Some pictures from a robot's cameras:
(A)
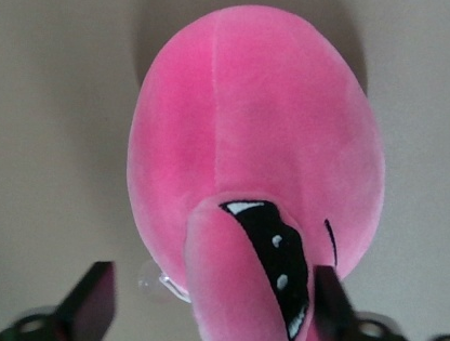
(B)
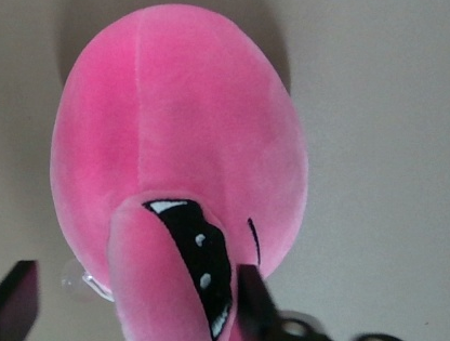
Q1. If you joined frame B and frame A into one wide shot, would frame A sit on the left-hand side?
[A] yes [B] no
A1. A

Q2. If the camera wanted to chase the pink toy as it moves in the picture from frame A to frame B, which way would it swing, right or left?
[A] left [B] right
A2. A

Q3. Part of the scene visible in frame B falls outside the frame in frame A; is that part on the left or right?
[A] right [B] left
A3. A

